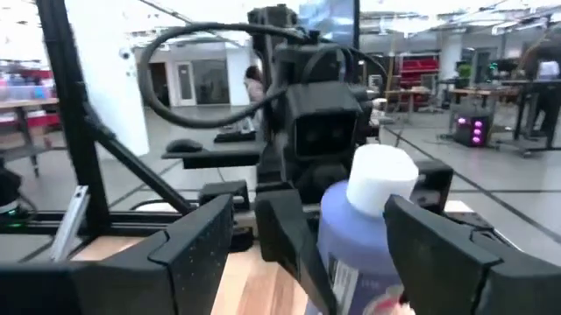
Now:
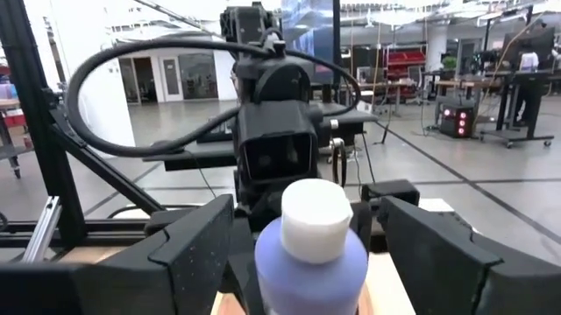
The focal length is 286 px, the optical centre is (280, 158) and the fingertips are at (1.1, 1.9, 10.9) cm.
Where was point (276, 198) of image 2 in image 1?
[322, 172]
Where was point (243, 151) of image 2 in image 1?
[293, 128]
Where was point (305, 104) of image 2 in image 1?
[349, 85]
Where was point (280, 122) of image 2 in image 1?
[329, 100]
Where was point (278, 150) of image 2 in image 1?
[324, 128]
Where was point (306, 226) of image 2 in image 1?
[376, 181]
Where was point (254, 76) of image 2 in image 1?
[294, 60]
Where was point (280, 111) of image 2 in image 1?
[328, 90]
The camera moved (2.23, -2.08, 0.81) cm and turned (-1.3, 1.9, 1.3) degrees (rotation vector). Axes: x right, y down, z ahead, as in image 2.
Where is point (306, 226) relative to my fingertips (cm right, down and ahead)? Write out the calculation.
In image 1: (376, 181)
Lens distortion: small
Corrected for the turn = (376, 181) rotated by (1.3, -1.9, -1.3) degrees = (366, 172)
Parallax in x = 366 − 306 = 60 px
Pixels from centre = 366 − 280 = 86 px
Depth = (focal length × move right − pixels from centre × move ahead) / parallax = (286 × 2.23 − 86 × 0.81) / 60 = (637.78 − 69.66) / 60 = 568.12 / 60 = 9.5 cm
Right of the camera = (x − centre x) × depth / focal length = (306 − 280) × 9.5 / 286 = 0.9 cm
Down from the camera = (y − centre y) × depth / focal length = (226 − 158) × 9.5 / 286 = 2.3 cm
From the fingertips = (right, down, depth) − fingertips = (0.9, 2.3, 9.5) − (1.1, 1.9, 10.9) = (-0.2, 0.4, -1.4) cm
Between the fingers? yes
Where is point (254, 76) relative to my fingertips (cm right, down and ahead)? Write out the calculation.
In image 1: (294, 60)
Lens distortion: small
Corrected for the turn = (294, 60) rotated by (1.3, -1.9, -1.3) degrees = (282, 53)
Parallax in x = 282 − 254 = 28 px
Pixels from centre = 282 − 280 = 2 px
Depth = (focal length × move right − pixels from centre × move ahead) / parallax = (286 × 2.23 − 2 × 0.81) / 28 = (637.78 − 1.62) / 28 = 636.16 / 28 = 22.7 cm
Right of the camera = (x − centre x) × depth / focal length = (254 − 280) × 22.7 / 286 = -2.1 cm
Down from the camera = (y − centre y) × depth / focal length = (76 − 158) × 22.7 / 286 = -6.5 cm
From the fingertips = (right, down, depth) − fingertips = (-2.1, -6.5, 22.7) − (1.1, 1.9, 10.9) = (-3.2, -8.4, 11.8) cm
Between the fingers? no
